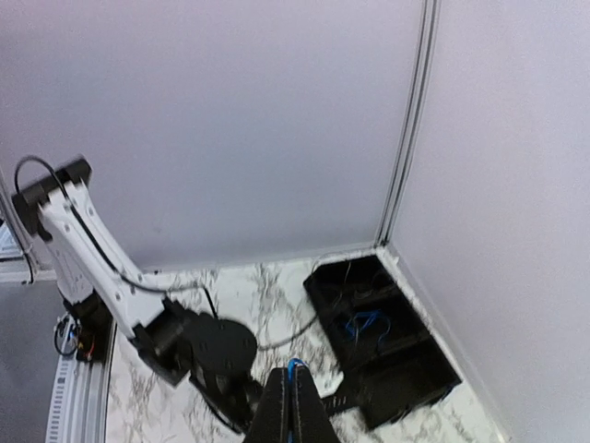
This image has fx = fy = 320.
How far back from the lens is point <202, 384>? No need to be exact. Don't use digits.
Twenty-nine centimetres.
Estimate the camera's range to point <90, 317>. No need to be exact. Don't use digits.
Fifty-four centimetres.
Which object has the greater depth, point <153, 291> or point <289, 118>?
Point <289, 118>.
